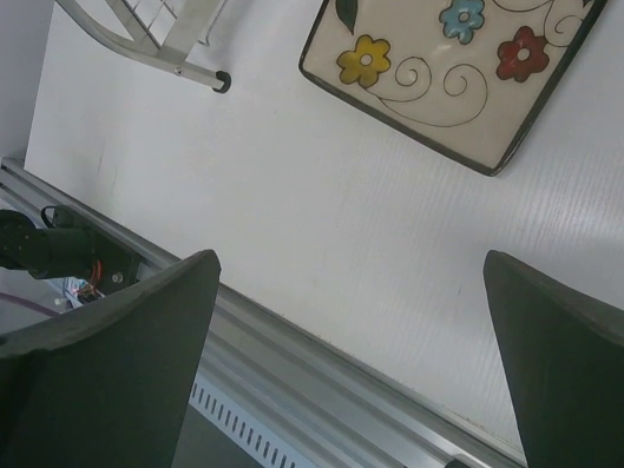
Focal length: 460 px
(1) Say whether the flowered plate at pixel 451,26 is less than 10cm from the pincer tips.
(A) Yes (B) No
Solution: B
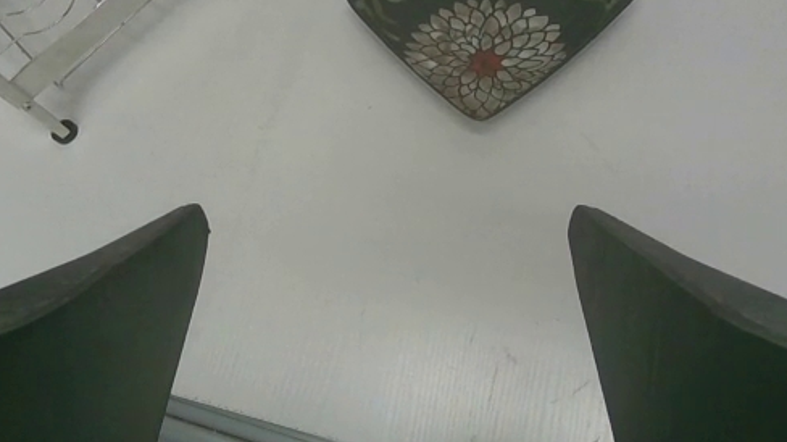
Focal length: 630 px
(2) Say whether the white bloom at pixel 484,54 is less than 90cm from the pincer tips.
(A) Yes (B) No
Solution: A
